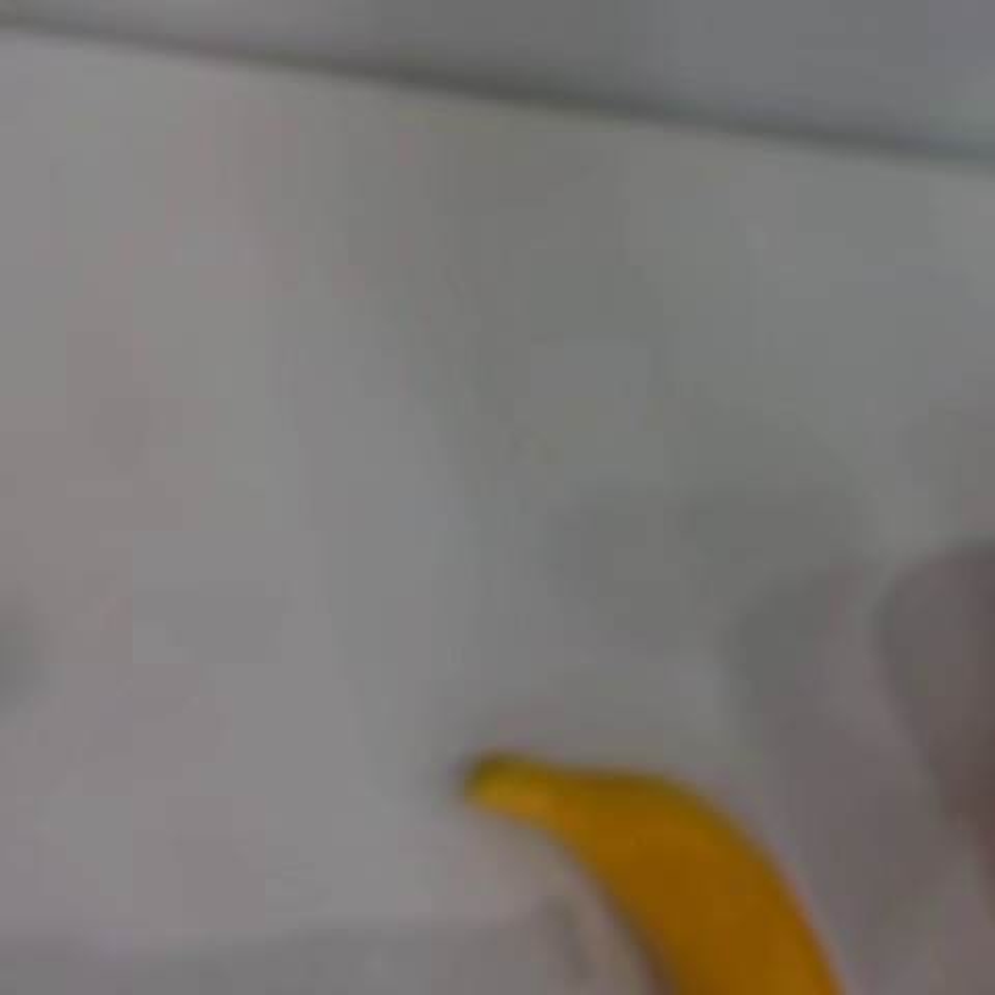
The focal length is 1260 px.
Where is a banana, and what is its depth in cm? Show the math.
Location: (674, 871)
Opposite edges: (622, 916), (720, 814)
Span in the image = sqrt((720 - 622)^2 + (916 - 814)^2) = 141 px
Real span ≈ 3.9 cm
Distance = focal length * real span / span in the image = 1260 * 3.9 / 141 = 34.9 cm
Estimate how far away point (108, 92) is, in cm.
40.6
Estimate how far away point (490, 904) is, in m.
0.34
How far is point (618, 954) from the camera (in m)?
0.35
